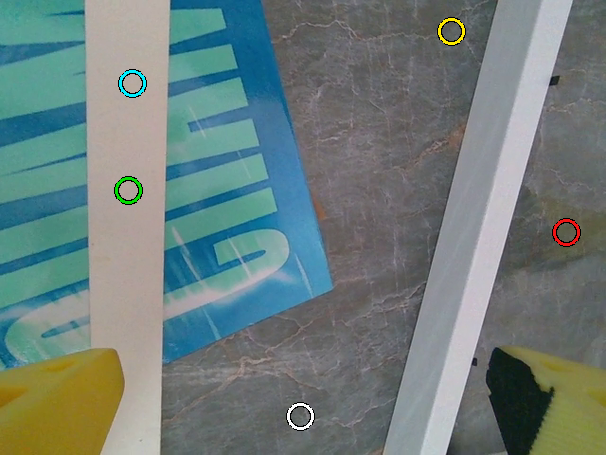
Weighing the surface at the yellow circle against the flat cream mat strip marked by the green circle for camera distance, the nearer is the flat cream mat strip marked by the green circle.
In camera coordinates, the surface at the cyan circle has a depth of 12.5 centimetres.
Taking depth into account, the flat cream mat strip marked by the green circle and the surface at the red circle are 25.7 centimetres apart.
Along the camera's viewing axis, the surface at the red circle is 23.8 centimetres out.
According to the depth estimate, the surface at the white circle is 18.4 centimetres from the camera.
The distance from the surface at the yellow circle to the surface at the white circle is 19.9 centimetres.
